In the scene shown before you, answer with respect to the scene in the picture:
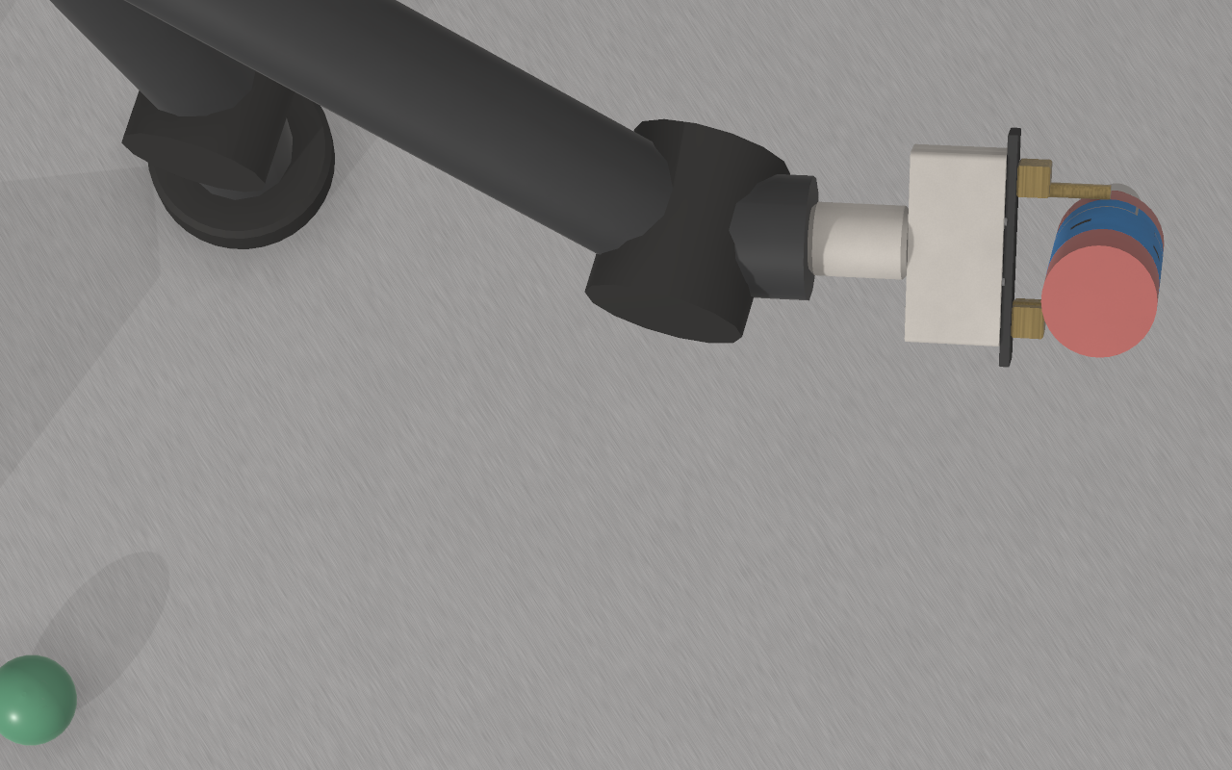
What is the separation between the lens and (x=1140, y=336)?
179.2 centimetres

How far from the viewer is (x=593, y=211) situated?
189.0cm

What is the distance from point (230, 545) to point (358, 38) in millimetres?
490

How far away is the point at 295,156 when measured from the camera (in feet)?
7.33

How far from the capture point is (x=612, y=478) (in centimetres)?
222.6

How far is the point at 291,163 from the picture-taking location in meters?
2.23

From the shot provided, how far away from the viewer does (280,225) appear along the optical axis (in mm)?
2228

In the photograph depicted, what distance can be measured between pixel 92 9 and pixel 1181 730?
82.9 centimetres

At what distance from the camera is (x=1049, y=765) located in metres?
2.19

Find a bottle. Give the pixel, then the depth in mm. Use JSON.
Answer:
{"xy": [1104, 274], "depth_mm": 1787}

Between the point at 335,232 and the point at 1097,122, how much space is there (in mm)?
509

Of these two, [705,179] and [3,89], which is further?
[3,89]

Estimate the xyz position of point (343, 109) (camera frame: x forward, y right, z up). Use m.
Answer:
(1.858, -0.147, 0.149)

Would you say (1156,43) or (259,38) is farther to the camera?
(1156,43)

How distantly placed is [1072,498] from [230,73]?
2.006 ft

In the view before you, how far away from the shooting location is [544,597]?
7.247ft

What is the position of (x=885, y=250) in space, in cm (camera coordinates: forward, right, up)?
(190.2, 14.9, 7.4)
